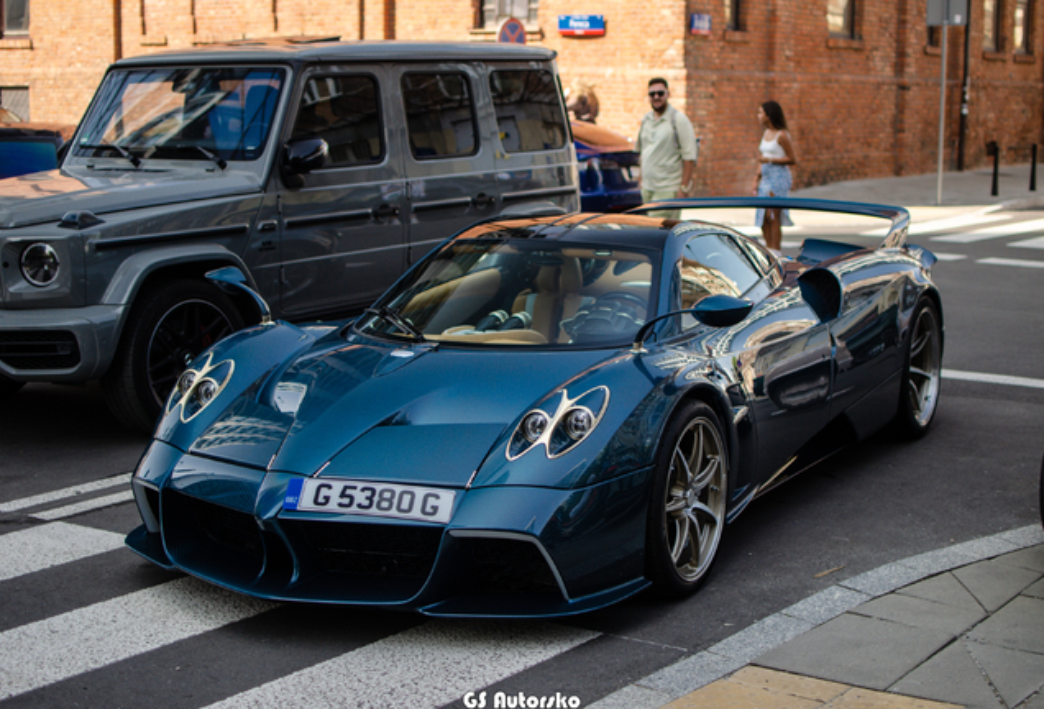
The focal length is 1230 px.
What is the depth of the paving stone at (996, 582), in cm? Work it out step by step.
Endpoints: (986, 610), (1037, 573)
Real span: about 23.0 cm
Span in the image = sqrt((1037 - 986)^2 + (610 - 573)^2) = 63 px
Distance from the camera = focal length * real span / span in the image = 1230 * 23.0 / 63 = 449.0 cm
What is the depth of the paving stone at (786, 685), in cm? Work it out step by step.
Endpoints: (726, 679), (831, 700)
Real span: about 31.2 cm
Span in the image = sqrt((831 - 726)^2 + (700 - 679)^2) = 107 px
Distance from the camera = focal length * real span / span in the image = 1230 * 31.2 / 107 = 358.7 cm
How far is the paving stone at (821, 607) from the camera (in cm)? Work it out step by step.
Endpoints: (782, 610), (870, 597)
Real span: about 30.6 cm
Span in the image = sqrt((870 - 782)^2 + (610 - 597)^2) = 89 px
Distance from the camera = focal length * real span / span in the image = 1230 * 30.6 / 89 = 422.9 cm
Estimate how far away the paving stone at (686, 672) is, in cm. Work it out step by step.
Endpoints: (637, 683), (748, 660)
Real span: about 34.0 cm
Span in the image = sqrt((748 - 637)^2 + (683 - 660)^2) = 113 px
Distance from the camera = focal length * real span / span in the image = 1230 * 34.0 / 113 = 370.1 cm
